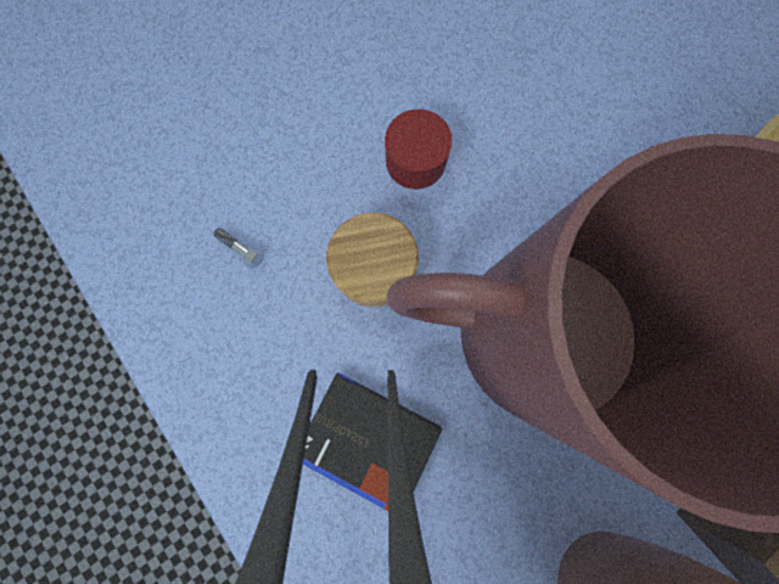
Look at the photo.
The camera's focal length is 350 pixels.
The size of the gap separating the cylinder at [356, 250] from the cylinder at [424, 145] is 1.0 in.
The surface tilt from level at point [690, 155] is 90 deg.
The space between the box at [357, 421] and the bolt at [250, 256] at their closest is 2.6 in.
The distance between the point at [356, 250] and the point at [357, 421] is 3.1 in.
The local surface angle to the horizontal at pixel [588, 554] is 75 deg.
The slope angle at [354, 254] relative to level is 0 deg.
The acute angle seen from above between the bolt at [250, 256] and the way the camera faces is 52 deg.
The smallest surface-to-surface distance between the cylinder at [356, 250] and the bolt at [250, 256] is 1.4 in.
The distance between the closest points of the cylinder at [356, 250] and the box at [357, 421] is 1.4 in.
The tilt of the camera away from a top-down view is 9 deg.
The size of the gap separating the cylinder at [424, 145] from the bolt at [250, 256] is 3.0 in.
